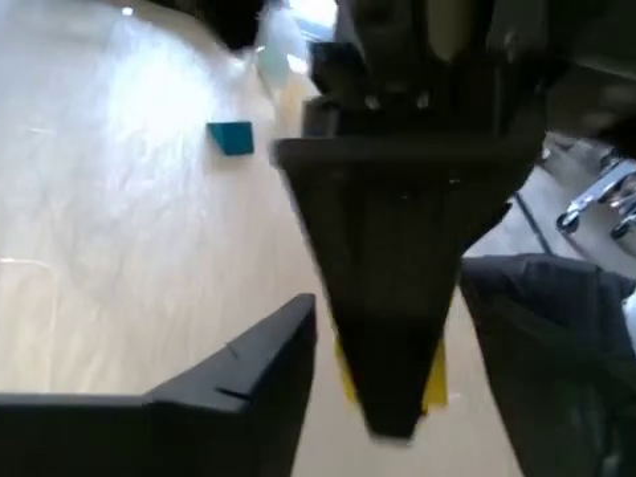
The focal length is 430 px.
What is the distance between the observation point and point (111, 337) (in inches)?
10.10

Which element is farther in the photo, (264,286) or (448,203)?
(264,286)

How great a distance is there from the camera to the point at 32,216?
11.02 inches

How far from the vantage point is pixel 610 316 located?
62.7 centimetres

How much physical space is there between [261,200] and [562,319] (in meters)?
0.563

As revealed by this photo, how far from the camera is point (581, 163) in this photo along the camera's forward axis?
8.753 ft

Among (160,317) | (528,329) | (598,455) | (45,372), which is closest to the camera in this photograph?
(598,455)

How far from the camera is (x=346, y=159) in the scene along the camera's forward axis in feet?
0.288

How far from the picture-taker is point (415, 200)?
9.4 centimetres

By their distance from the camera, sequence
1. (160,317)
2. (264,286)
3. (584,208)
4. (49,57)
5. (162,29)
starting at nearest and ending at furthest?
1. (160,317)
2. (264,286)
3. (49,57)
4. (162,29)
5. (584,208)

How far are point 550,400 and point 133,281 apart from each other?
26.4 centimetres

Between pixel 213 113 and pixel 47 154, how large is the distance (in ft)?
0.480

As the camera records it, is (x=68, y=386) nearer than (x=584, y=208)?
Yes

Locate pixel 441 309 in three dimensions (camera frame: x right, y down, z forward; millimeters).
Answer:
(29, 17, 99)

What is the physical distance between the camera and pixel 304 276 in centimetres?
34.0

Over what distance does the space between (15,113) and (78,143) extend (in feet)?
0.149

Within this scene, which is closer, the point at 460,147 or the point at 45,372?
the point at 460,147

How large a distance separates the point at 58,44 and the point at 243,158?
17.9 centimetres

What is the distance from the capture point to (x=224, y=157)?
38.1 cm

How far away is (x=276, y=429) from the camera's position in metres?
0.073

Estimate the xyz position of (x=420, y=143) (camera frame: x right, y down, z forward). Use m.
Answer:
(0.021, -0.019, 0.084)

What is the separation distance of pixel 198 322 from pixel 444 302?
216 mm

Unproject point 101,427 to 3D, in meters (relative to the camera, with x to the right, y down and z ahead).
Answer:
(-0.018, 0.016, 0.037)
